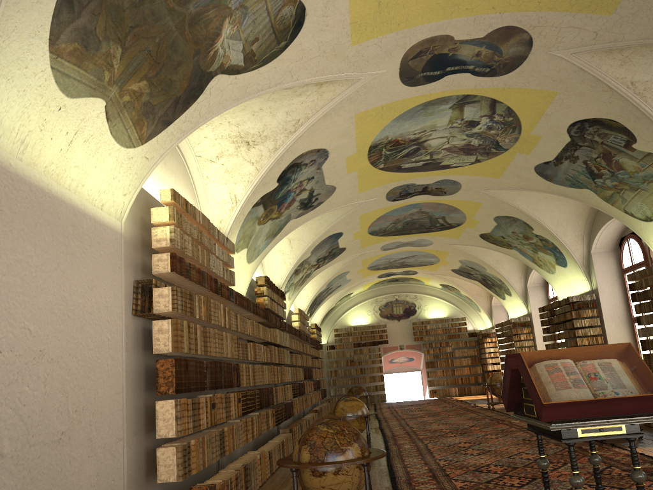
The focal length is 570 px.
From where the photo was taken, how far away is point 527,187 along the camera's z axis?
17.0 metres

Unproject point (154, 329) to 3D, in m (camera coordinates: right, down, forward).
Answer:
(-2.40, 1.02, 7.91)

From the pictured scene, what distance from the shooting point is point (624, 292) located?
62.2 feet

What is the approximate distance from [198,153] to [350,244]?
1223 cm

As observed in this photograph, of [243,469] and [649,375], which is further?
[243,469]

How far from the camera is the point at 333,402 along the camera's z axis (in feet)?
110

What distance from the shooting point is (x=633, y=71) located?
10.6 meters

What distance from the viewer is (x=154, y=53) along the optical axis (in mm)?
6734

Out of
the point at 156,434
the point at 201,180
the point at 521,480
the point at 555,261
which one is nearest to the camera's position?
the point at 156,434

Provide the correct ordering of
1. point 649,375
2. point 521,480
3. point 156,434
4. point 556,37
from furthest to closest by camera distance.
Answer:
point 556,37
point 521,480
point 156,434
point 649,375

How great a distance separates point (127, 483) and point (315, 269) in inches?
641

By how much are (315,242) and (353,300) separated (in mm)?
18277

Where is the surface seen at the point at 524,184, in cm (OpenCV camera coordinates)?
(589, -213, 1681)

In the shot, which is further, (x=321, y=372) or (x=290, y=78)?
(x=321, y=372)

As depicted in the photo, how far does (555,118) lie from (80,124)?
1032 cm

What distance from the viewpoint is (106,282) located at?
278 inches

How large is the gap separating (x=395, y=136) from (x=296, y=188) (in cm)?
273

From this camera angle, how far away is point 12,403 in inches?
196

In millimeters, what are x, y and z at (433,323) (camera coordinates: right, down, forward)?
(6794, 4249, 35962)

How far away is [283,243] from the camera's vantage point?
19251 millimetres

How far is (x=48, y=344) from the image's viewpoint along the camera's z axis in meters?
5.65

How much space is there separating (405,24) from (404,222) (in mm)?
13139
